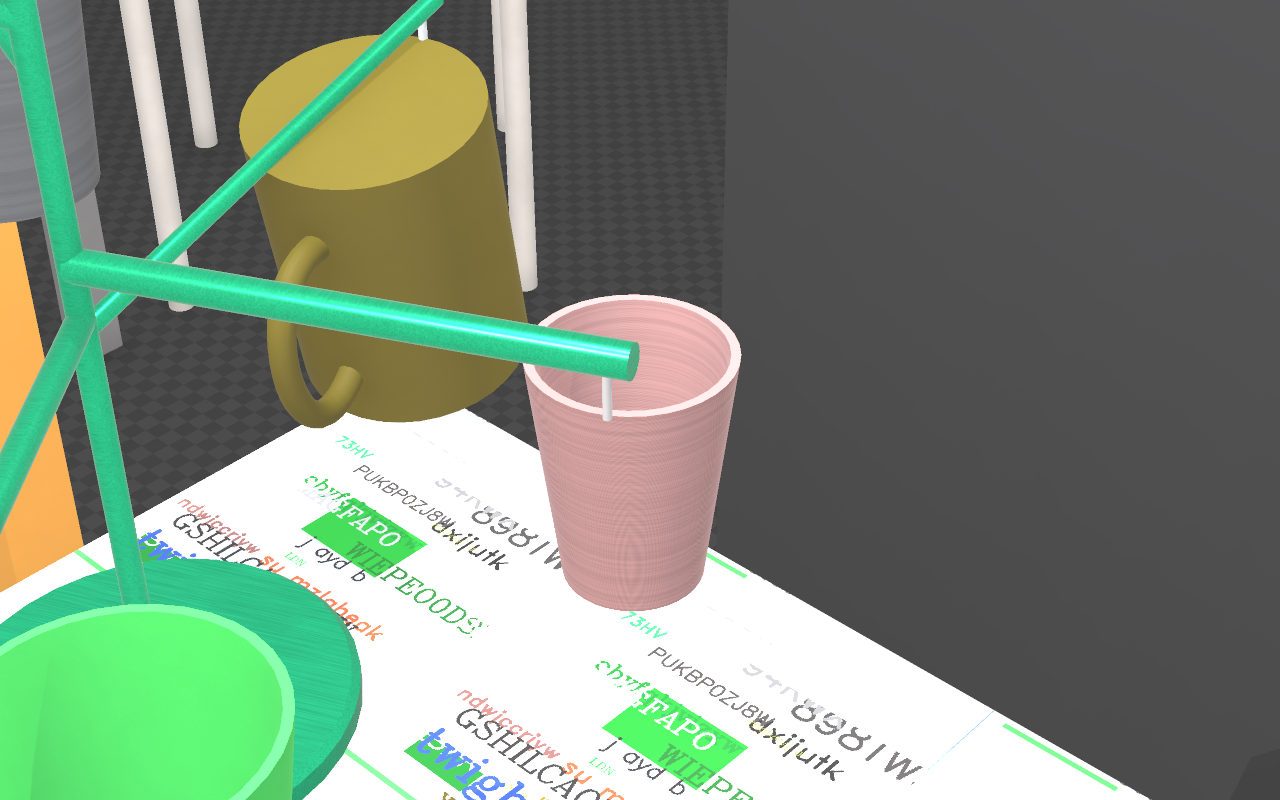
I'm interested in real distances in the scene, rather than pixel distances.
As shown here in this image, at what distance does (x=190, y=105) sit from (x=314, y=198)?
6.342 feet

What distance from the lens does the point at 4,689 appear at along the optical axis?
52.8cm

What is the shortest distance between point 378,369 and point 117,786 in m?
0.209

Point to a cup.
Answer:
[640, 461]

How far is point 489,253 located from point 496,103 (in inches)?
74.44

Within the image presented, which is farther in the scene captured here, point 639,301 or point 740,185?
point 740,185

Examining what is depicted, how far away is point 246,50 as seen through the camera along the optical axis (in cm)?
278.5

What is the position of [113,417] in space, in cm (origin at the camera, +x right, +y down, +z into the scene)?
(-16.9, 0.6, 65.6)

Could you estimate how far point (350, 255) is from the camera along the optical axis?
2.256 ft

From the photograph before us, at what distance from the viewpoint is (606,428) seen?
0.592 meters

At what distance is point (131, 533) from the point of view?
68.1 cm

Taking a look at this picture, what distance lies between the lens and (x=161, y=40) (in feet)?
9.225

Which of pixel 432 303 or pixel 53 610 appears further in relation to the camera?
pixel 53 610

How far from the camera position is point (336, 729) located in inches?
27.83

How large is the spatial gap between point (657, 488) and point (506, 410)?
1.490 metres

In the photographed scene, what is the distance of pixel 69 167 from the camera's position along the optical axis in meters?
0.741

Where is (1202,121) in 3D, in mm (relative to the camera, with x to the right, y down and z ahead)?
(233, -115, 845)
